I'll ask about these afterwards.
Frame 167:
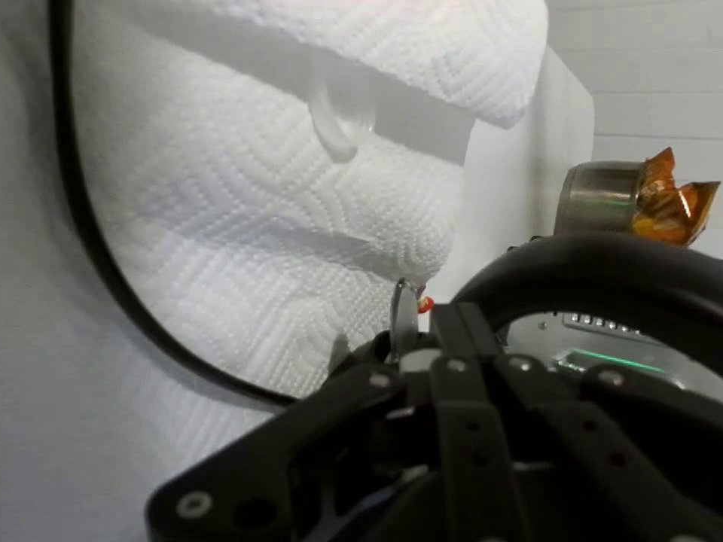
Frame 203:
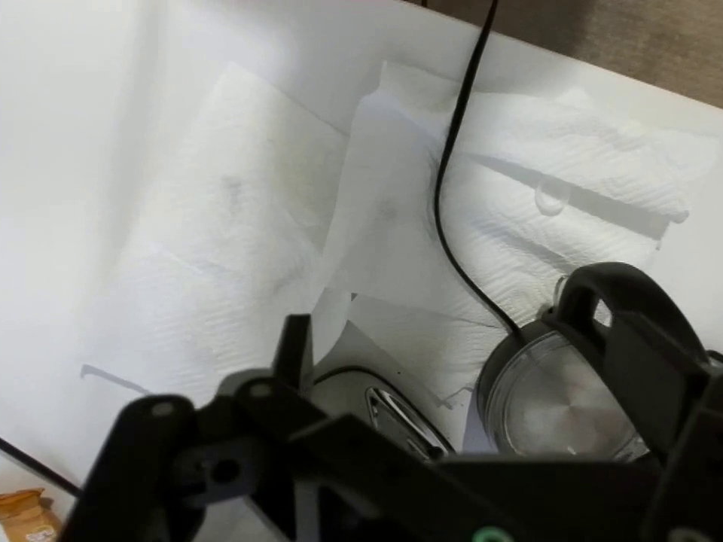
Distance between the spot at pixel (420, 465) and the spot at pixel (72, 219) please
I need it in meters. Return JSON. {"estimate_m": 0.44}
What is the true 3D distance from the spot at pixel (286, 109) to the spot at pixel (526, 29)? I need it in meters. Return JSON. {"estimate_m": 0.95}
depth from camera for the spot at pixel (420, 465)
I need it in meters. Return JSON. {"estimate_m": 0.09}
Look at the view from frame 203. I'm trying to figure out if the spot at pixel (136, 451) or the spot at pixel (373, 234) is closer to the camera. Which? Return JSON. {"estimate": "spot at pixel (136, 451)"}
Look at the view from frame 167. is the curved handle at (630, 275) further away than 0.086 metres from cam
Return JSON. {"estimate": true}
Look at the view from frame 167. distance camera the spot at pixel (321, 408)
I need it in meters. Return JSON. {"estimate_m": 0.11}
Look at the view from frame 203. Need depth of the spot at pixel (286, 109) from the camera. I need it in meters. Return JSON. {"estimate_m": 0.44}
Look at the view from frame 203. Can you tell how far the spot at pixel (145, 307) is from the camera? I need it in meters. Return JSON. {"estimate_m": 0.46}
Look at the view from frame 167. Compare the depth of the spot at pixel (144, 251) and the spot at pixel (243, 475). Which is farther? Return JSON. {"estimate": "spot at pixel (144, 251)"}
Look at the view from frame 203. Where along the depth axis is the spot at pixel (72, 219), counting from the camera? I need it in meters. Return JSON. {"estimate_m": 0.44}
